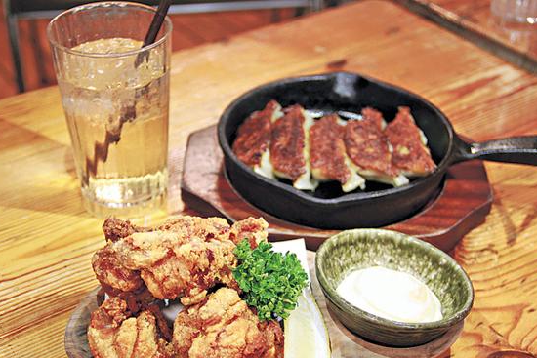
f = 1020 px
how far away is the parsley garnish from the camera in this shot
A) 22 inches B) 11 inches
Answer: A)
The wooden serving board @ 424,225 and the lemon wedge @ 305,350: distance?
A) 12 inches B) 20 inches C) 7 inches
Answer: C)
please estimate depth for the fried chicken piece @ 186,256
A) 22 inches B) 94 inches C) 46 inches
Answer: A)
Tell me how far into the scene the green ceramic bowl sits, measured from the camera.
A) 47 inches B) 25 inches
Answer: B)
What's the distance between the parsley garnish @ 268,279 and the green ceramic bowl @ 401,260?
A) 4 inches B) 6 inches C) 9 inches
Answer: A)
